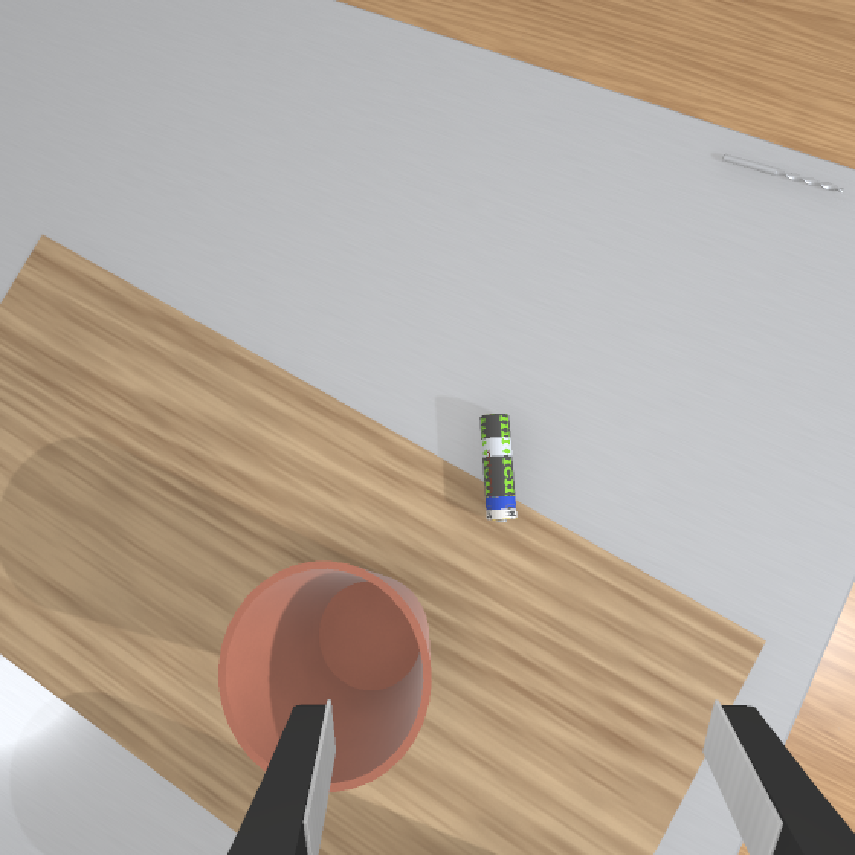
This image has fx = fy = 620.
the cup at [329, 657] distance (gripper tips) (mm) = 195
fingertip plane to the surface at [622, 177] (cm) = 25.1
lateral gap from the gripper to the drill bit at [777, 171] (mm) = right 150
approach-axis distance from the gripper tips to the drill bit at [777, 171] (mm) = 238
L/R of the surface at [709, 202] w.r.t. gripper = right
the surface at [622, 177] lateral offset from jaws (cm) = right 7.8
